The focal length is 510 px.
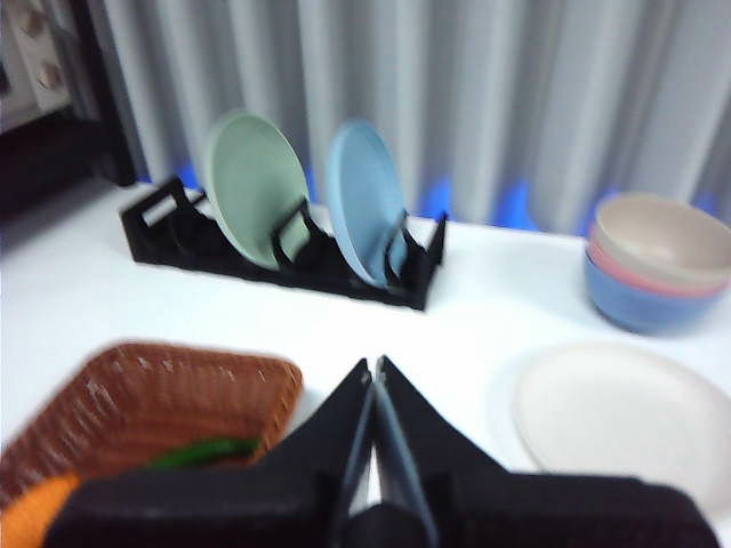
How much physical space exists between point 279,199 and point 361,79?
7.97 inches

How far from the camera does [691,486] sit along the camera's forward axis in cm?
41.9

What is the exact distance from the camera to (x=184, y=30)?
71.0 cm

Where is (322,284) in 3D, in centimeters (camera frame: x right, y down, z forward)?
(-6.5, 1.6, 64.4)

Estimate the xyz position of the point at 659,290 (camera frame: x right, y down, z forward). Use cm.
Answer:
(28.2, 1.8, 51.2)

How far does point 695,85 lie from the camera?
61.2cm

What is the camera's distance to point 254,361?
0.451 m

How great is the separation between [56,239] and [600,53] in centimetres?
77.2

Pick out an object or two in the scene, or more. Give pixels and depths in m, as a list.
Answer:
- basket [147,400]: 0.472 m

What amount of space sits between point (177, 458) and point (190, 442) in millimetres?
46

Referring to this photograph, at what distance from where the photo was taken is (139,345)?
45.4 cm

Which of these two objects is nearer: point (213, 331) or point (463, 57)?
point (213, 331)

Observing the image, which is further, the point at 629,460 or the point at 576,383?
the point at 576,383

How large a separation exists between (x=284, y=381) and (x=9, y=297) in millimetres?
430

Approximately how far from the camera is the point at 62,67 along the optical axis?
0.799 m

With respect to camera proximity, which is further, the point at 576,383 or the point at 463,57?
the point at 463,57

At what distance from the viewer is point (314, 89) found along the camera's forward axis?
70.6 centimetres

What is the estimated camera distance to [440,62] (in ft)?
2.238
